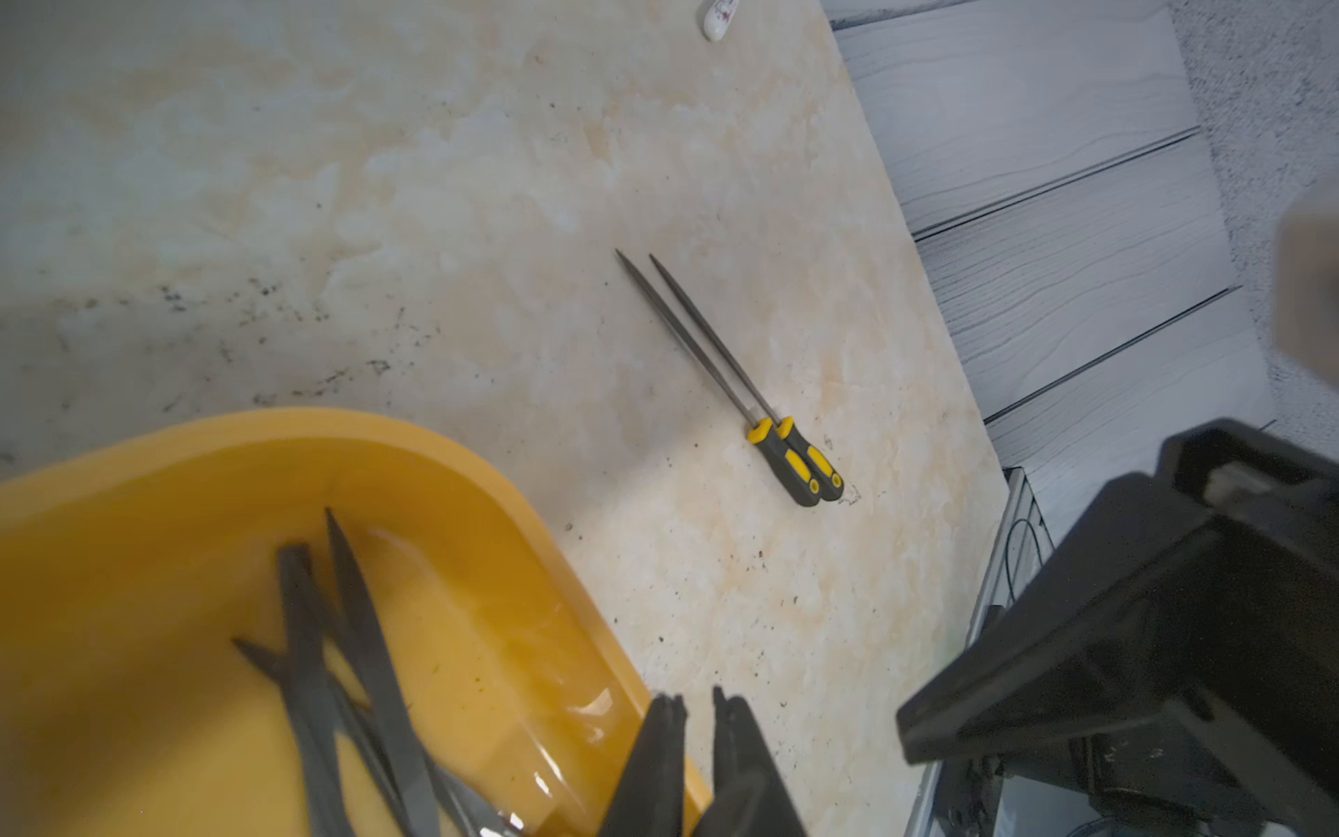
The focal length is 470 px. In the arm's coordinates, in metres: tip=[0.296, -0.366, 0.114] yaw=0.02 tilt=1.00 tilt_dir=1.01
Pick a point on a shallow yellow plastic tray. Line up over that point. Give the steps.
Shallow yellow plastic tray: at (146, 742)
Going straight down, the gripper lands at: (578, 674)
Offset right in the picture ≈ -0.083 m
Offset up in the picture ≈ -0.011 m
Picture right, in the arm's axes = (cos(yaw), sin(yaw)) = (cos(0.02), sin(0.02)) = (1.000, 0.020)
Picture up, in the arm's axes = (-sin(yaw), cos(yaw)) = (-0.020, 1.000)
Move = offset right × picture right + offset up × picture up = -0.083 × (1.000, 0.020) + (-0.011) × (-0.020, 1.000) = (-0.083, -0.013) m
Goal = tip + move = (0.296, -0.366) + (-0.083, -0.013) = (0.213, -0.379) m
Distance to move = √((-0.083)² + (-0.013)²) = 0.084 m
Lined up to begin with (within 0.02 m)? 0.084 ≥ 0.02, so no
